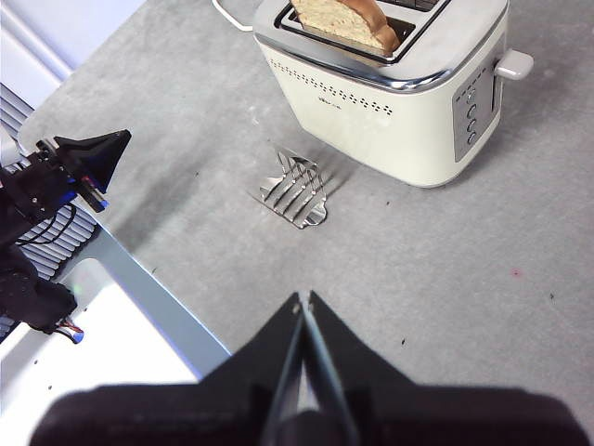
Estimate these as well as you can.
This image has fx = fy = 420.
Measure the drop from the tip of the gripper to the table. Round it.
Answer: 13 inches.
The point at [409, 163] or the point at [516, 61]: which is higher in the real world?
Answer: The point at [516, 61].
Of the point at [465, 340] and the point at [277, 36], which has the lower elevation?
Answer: The point at [465, 340].
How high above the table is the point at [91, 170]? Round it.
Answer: 5 inches.
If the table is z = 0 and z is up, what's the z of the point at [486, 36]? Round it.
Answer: 7 inches.
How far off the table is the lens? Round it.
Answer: 17 inches.
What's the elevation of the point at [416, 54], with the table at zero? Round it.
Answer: 7 inches.
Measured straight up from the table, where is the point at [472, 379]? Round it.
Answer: 0 inches.
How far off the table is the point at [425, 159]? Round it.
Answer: 3 inches.
